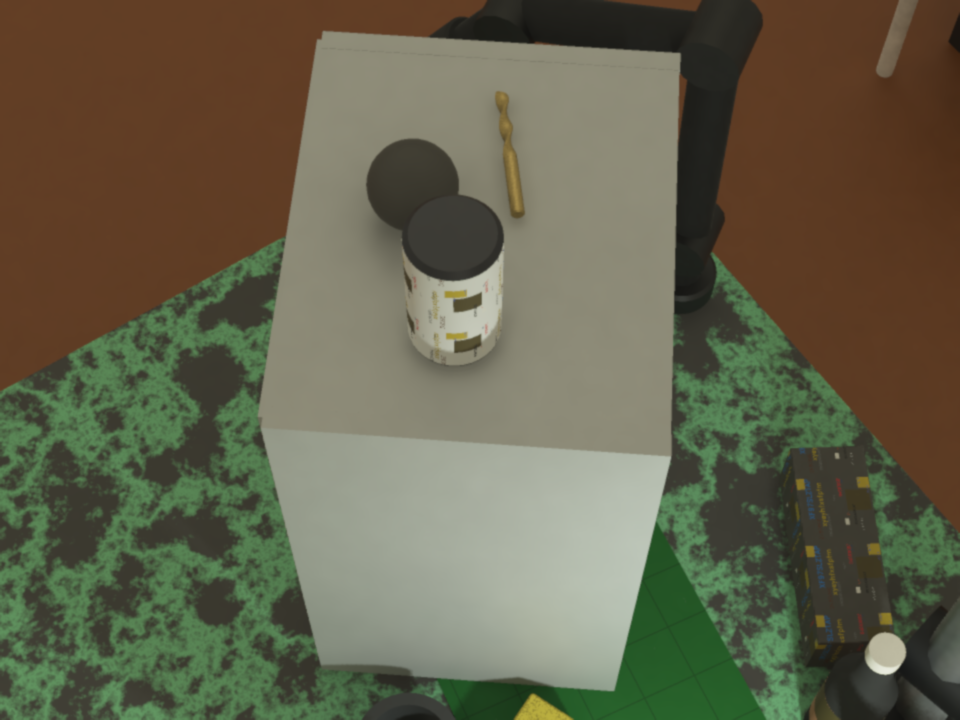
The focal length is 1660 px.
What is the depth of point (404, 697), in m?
1.53
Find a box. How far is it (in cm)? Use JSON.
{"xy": [834, 552], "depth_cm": 157.3}
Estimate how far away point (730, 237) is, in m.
2.62
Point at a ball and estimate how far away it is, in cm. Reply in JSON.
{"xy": [408, 179], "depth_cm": 115.5}
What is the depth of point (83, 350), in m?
1.76
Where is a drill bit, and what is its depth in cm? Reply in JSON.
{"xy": [510, 158], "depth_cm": 122.8}
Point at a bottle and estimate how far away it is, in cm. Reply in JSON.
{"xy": [861, 683], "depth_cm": 140.1}
